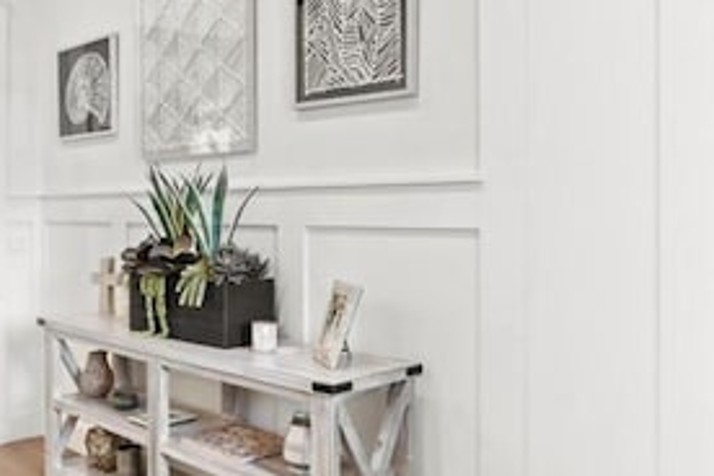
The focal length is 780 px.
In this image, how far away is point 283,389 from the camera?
205 cm

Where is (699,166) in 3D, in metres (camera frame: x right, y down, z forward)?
(0.71, -0.15, 1.70)

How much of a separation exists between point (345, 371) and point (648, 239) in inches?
31.8

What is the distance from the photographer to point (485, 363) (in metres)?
2.07

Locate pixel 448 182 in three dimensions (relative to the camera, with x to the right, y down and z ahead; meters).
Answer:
(0.24, -0.15, 2.11)

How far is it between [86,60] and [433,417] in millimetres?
2328

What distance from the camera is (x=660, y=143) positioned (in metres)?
1.76

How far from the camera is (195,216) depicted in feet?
8.48

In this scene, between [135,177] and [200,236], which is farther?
[135,177]

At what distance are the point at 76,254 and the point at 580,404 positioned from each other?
8.34 feet

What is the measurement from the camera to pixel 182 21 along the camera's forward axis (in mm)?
2945

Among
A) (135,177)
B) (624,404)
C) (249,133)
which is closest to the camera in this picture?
(624,404)

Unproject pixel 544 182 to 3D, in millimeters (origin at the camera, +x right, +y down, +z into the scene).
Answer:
(446, -138, 1940)

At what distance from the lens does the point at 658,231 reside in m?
1.78

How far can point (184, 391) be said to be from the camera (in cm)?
292

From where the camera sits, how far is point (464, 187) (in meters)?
2.09

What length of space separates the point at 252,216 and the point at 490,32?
1085mm

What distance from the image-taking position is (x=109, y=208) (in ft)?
11.0

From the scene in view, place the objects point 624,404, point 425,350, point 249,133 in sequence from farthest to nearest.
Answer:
1. point 249,133
2. point 425,350
3. point 624,404

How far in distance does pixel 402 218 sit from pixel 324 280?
0.38 m

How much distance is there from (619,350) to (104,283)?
204 cm

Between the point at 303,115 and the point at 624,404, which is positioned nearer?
the point at 624,404

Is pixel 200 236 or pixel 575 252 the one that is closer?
pixel 575 252
